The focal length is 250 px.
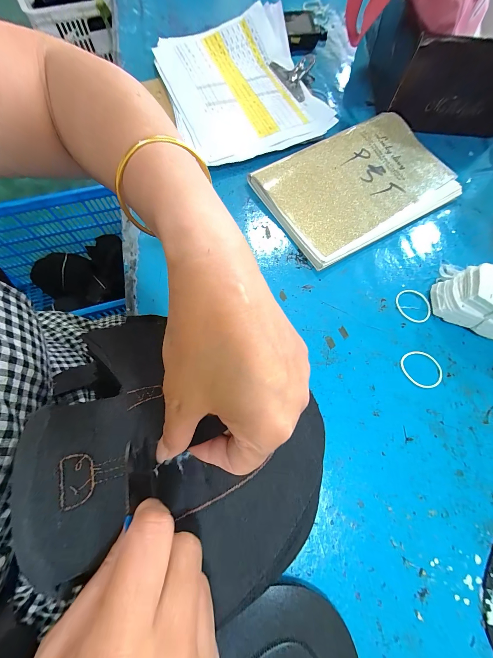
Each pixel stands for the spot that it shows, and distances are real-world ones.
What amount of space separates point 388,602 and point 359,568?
3.1cm

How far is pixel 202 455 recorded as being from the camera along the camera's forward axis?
0.149 m

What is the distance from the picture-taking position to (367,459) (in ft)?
0.815

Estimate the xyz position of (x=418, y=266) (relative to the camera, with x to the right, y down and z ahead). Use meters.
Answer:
(0.224, -0.081, 0.325)

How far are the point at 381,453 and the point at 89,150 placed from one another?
35.7 cm

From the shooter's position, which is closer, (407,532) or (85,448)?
(85,448)

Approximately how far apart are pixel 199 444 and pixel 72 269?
1.268 meters

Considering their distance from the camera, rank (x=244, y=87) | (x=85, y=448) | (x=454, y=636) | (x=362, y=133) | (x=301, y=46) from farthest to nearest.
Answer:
(x=301, y=46) > (x=244, y=87) > (x=362, y=133) > (x=454, y=636) > (x=85, y=448)

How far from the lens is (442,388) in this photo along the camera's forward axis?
0.894 ft

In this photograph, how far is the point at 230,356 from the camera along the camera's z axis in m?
0.106

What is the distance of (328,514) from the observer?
9.10 inches

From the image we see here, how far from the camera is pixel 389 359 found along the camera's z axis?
0.922 feet

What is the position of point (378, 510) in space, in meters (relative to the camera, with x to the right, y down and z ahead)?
(0.123, 0.169, 0.233)

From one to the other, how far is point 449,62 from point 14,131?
513 mm

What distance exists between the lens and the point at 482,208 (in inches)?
14.15

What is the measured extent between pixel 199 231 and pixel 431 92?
1.600ft

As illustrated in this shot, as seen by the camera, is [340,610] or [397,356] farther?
[397,356]

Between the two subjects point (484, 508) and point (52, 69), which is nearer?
point (52, 69)

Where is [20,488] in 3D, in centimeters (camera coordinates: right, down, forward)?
(-12.0, 8.4, 13.2)

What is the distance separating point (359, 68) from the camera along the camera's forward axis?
1.582ft

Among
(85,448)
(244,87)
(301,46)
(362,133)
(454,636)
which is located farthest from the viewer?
(301,46)

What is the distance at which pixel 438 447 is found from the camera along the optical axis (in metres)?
0.252
